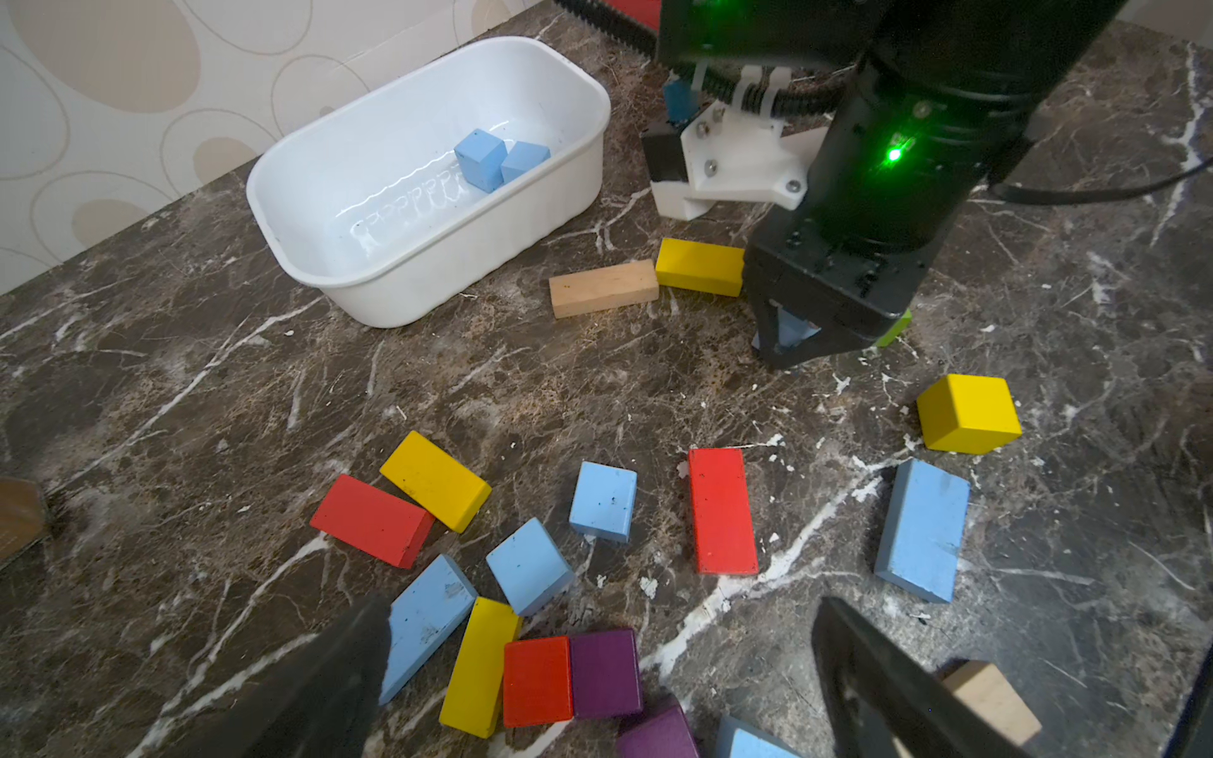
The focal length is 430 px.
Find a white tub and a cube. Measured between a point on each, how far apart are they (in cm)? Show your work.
White tub: pixel (426, 288), depth ~ 28.6 cm
Cube: pixel (603, 501), depth ~ 21.4 cm
Offset in the image plane ~ 16.5 cm
Depth offset = 28.6 - 21.4 = 7.2 cm
Total distance = sqrt(offset in the image plane**2 + depth offset**2) = sqrt(16.5**2 + 7.2**2) = 18.0 cm
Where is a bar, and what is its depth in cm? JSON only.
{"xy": [422, 618], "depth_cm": 21.0}
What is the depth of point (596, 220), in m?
0.344
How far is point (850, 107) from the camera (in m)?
0.149
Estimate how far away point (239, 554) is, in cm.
24.6
